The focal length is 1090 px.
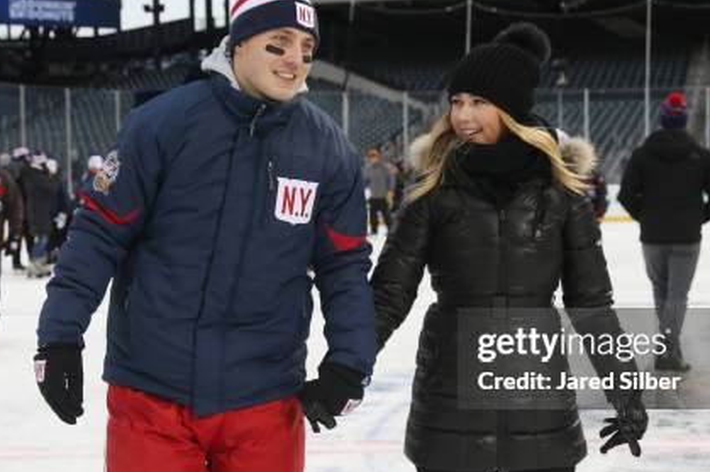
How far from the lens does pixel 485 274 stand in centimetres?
227

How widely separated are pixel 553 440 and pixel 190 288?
2.65 feet

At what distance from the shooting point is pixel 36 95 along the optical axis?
66.5 ft

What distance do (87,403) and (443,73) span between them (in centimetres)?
2904

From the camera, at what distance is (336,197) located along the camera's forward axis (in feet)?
7.38

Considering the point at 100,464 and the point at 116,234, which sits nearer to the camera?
the point at 116,234

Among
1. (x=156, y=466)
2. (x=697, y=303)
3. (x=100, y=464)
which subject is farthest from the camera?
(x=697, y=303)

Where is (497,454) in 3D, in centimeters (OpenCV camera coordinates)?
(29, 45, 223)

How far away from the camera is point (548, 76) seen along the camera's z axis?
3214 centimetres

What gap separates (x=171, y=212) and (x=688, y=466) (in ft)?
9.08

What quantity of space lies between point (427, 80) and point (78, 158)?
15.1 meters

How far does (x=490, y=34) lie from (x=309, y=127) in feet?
110

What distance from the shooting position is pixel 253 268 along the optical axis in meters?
2.14

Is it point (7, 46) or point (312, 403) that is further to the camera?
point (7, 46)

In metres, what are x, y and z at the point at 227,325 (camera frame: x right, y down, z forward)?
(-0.25, 0.18, 2.14)

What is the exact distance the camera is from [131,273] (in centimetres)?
219

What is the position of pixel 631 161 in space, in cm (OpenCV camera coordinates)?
(153, -41, 605)

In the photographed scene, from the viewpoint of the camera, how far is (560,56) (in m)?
32.8

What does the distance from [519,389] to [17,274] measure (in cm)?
1123

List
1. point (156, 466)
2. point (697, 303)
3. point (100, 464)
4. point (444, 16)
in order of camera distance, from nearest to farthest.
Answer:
point (156, 466) < point (100, 464) < point (697, 303) < point (444, 16)

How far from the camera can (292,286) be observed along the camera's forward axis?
2.22m

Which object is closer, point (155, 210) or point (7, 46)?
point (155, 210)

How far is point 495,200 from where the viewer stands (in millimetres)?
2281
